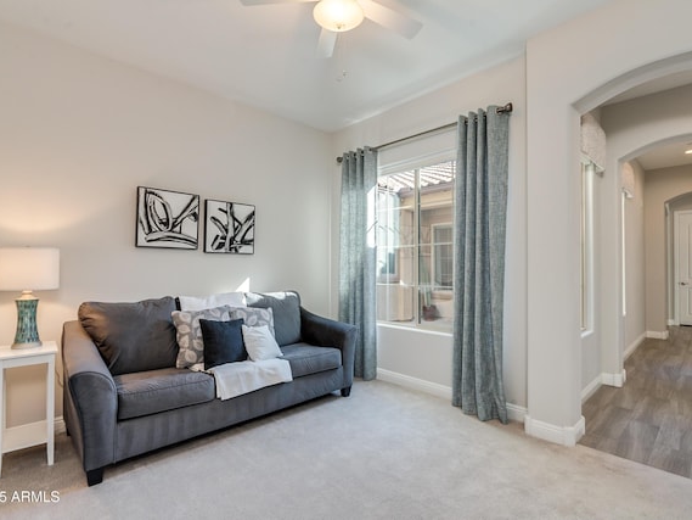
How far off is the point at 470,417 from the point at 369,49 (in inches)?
121

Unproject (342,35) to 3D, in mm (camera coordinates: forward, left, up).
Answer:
(2701, 22, 1660)

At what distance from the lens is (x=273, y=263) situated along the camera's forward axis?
4.11 meters

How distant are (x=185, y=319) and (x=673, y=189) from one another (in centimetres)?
783

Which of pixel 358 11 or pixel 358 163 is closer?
pixel 358 11

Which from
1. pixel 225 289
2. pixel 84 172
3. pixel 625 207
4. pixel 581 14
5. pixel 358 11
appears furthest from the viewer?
pixel 625 207

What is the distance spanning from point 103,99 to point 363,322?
3084mm

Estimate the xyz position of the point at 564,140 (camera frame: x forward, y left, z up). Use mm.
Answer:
(2483, -1540, 837)

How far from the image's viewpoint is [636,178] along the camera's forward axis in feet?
18.5

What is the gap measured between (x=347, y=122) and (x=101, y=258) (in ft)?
9.43

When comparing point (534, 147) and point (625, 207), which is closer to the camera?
point (534, 147)

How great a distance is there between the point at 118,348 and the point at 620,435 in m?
3.72

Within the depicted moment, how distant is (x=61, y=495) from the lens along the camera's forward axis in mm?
2034

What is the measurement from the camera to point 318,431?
272 cm

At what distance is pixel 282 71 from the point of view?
321 cm

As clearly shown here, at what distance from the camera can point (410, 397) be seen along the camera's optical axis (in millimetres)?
3403

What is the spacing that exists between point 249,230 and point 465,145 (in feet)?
7.50

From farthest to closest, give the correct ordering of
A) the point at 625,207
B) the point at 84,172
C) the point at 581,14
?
the point at 625,207, the point at 84,172, the point at 581,14

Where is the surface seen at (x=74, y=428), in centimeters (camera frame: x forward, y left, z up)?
(229, 164, -102)

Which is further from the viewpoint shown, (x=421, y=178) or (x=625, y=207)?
(x=625, y=207)

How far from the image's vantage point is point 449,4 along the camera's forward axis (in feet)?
7.71

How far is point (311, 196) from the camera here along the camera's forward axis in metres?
4.47

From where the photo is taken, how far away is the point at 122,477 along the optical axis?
218cm
